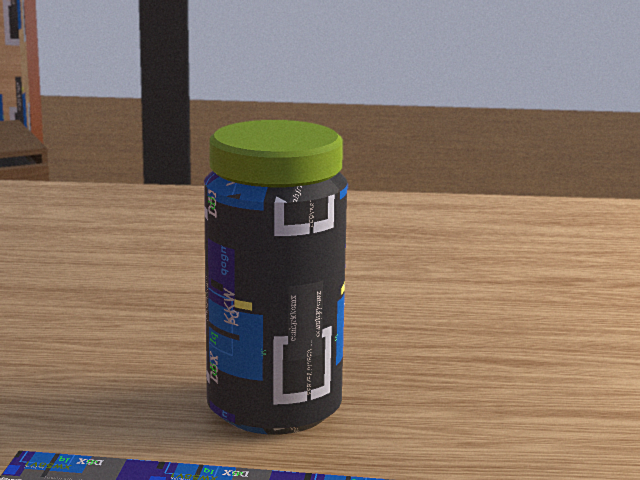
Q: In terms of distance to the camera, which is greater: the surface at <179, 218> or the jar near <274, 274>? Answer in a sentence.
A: As for the surface at <179, 218> and the jar near <274, 274>, the farther away is the surface at <179, 218>.
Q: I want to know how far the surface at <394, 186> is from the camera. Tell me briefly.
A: The surface at <394, 186> sits 392 cm from the camera.
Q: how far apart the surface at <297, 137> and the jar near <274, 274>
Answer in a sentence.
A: The real-world distance between the surface at <297, 137> and the jar near <274, 274> is approximately 6 cm.
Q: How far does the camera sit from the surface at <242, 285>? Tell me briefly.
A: The camera depth at the surface at <242, 285> is 55 cm.
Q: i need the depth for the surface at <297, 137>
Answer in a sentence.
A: From the lens, the surface at <297, 137> is about 55 cm away.
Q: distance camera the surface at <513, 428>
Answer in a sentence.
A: The image puts the surface at <513, 428> at a depth of 58 cm.
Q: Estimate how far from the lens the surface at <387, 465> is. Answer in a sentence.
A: The surface at <387, 465> appears at a camera distance of 55 cm.
